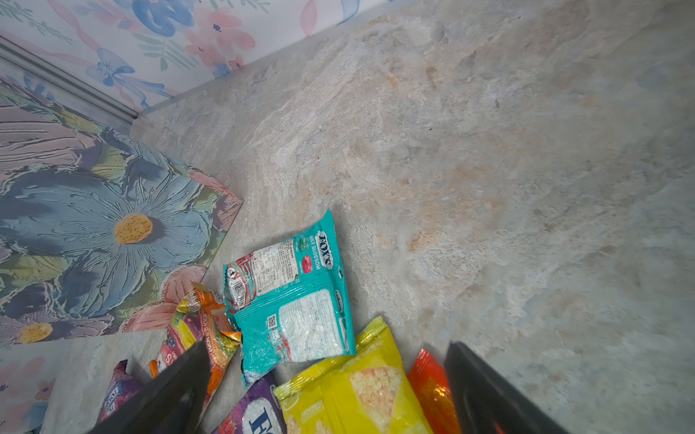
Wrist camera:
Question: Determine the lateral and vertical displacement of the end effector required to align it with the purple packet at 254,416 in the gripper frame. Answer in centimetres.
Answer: left 7.3 cm and down 19.2 cm

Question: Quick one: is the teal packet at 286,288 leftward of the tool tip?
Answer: yes

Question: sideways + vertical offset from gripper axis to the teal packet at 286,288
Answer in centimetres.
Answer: left 4.4 cm and down 9.3 cm

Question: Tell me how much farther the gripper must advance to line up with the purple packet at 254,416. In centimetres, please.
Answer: around 7.4 cm

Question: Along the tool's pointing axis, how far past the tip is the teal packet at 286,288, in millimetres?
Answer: around 140 mm

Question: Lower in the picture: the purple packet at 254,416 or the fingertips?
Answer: the purple packet at 254,416

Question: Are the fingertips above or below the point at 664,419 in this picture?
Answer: above

